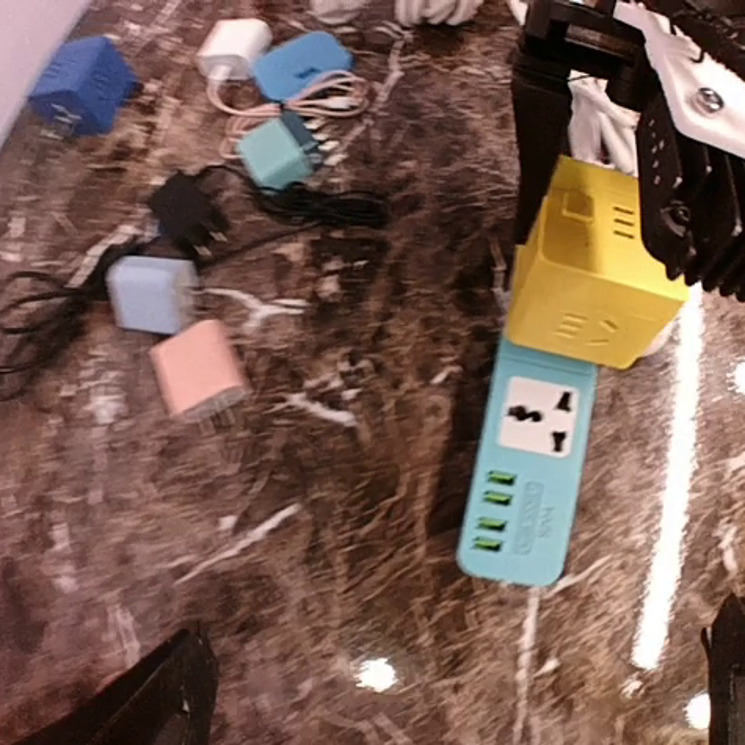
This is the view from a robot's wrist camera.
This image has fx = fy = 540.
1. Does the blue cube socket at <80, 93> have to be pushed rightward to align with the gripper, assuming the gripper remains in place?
Yes.
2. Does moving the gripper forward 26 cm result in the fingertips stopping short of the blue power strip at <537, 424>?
No.
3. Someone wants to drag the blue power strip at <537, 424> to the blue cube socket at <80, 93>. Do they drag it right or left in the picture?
Left.
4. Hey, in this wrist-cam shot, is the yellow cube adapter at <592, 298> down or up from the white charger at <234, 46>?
Down.
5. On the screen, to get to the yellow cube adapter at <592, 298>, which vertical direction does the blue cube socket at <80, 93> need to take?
Down.
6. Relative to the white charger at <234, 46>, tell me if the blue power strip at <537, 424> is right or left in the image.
Right.
